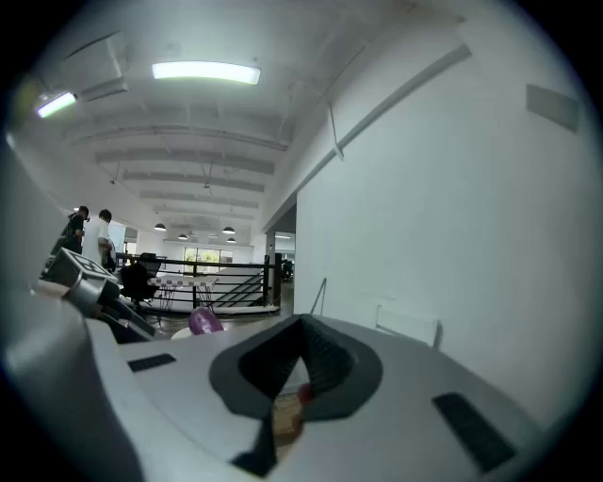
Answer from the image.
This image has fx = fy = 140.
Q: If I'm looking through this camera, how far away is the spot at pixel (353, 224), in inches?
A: 38.9 in.
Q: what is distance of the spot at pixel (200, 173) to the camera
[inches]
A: 151.1 in.
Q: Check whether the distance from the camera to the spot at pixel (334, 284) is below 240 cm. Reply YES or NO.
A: YES.
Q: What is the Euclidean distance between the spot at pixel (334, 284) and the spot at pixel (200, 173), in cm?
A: 520.8 cm.
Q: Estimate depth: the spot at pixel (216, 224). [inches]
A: 241.9 in.
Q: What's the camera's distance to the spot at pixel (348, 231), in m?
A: 1.035 m.
